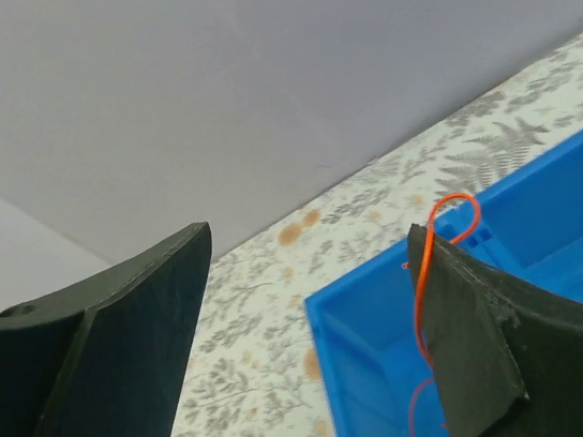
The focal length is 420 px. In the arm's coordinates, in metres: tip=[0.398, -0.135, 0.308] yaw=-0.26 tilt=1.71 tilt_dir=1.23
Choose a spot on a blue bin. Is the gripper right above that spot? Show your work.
Blue bin: at (557, 180)
Where the gripper would land: below the image
Gap right in the image ≈ 0.110 m
Gap up in the image ≈ 0.150 m
Image right, in the arm's axes = (cos(yaw), sin(yaw)) = (cos(-0.26), sin(-0.26)) = (0.966, -0.257)
Image up, in the arm's axes = (-sin(yaw), cos(yaw)) = (0.257, 0.966)
Move = gap right * image right + gap up * image up = 0.110 * (0.966, -0.257) + 0.150 * (0.257, 0.966) = (0.145, 0.117) m
New position = tip + move = (0.398, -0.135) + (0.145, 0.117) = (0.543, -0.018) m
Length of the move = sqrt(0.145^2 + 0.117^2) = 0.186 m
Lined up (within 0.02 m)? 0.186 >= 0.02, so no
